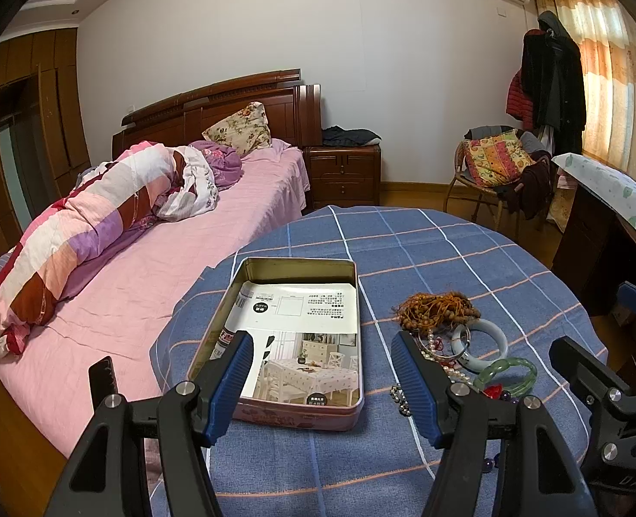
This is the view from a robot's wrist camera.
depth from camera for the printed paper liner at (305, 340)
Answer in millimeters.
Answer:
approximately 286 mm
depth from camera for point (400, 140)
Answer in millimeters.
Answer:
approximately 1985 mm
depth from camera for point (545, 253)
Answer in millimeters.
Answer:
approximately 1352 mm
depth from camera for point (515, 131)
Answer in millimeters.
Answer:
approximately 1185 mm
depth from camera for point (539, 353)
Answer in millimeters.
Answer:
approximately 223 mm
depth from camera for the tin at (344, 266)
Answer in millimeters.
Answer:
approximately 338 mm
